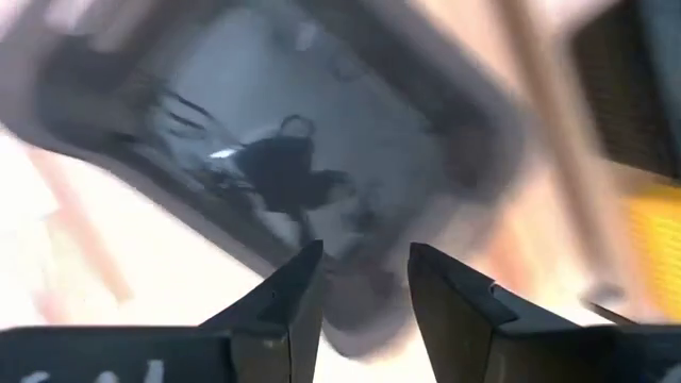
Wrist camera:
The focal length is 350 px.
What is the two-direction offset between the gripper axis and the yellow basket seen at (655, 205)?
7.7in right; 1.2in down.
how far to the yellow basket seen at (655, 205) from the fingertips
About 9.0in.
